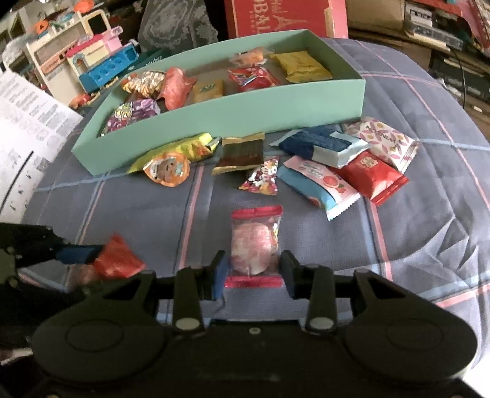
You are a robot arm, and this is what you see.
Judging from the image, how far is the yellow-green packet located at (190, 147) from the red pack located at (371, 174)? In mm, please.

Roughly 179 mm

How far should the jaws open to grab the orange jelly cup? In mm, please.

Roughly 42 mm

Camera distance of the mint-green box? In mm, please.

Roughly 233 mm

